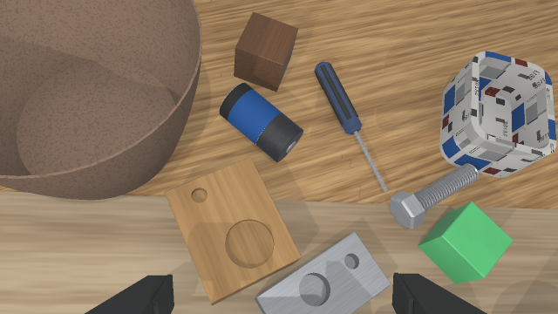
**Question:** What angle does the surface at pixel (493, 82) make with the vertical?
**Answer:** 0 deg

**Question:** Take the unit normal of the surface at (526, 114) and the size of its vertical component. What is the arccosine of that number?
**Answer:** 90 deg

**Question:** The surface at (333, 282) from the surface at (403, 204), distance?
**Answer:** 78 mm

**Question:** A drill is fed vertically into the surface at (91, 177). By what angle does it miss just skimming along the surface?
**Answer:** 7 deg

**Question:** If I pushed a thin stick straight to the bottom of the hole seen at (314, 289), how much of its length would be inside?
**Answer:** 12 mm

